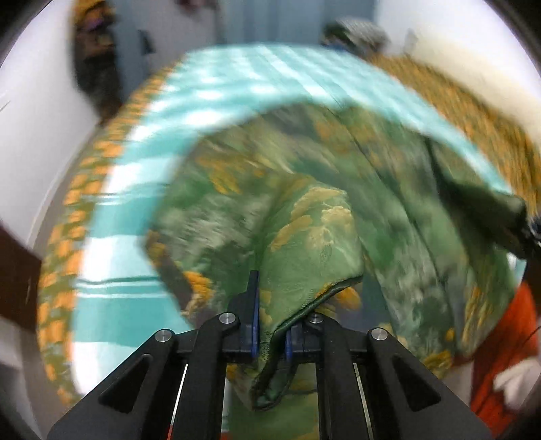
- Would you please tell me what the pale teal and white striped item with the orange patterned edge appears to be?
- It appears to be a bedsheet or blanket.
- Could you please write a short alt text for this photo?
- A black gripper handling a green patterned garment on a striped bed cover.
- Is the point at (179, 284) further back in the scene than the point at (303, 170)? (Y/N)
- N
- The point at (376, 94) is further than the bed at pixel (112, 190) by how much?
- around 34 centimeters
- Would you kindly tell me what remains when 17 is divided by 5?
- The remainder is 2.
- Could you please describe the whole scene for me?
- A dark green patterned garment is spread over a pale, striped cloth with an orange patterned border, on what looks like a bed. A black gripper reaches in from the bottom of the view and is at a raised fold of the garment. The background is blurry, with a light-coloured area at the upper left.
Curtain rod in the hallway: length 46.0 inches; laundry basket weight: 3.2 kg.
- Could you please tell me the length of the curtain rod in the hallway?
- 46.0 inches
